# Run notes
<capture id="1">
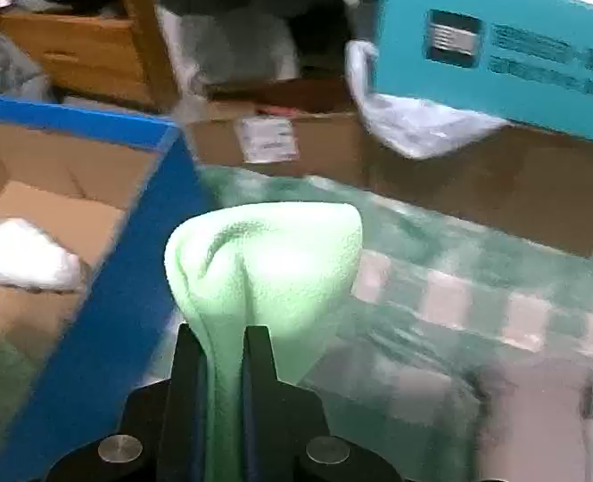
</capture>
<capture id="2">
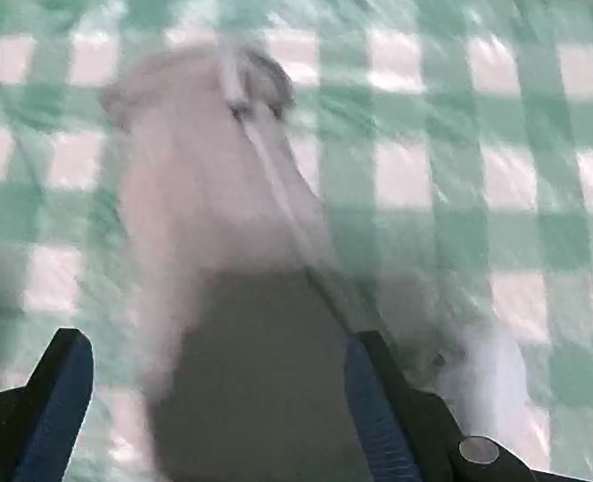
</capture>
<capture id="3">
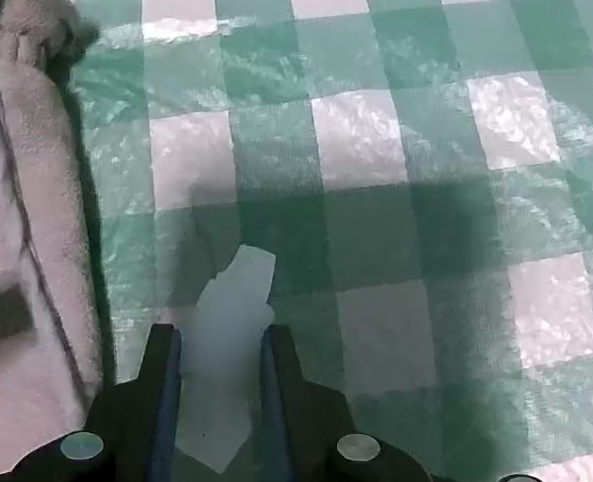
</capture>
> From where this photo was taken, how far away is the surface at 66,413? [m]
0.158
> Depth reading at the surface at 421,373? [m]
0.173
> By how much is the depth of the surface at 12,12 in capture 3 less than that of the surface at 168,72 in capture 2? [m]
0.077
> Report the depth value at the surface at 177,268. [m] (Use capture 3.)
0.185
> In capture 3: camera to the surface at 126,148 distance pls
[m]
0.194
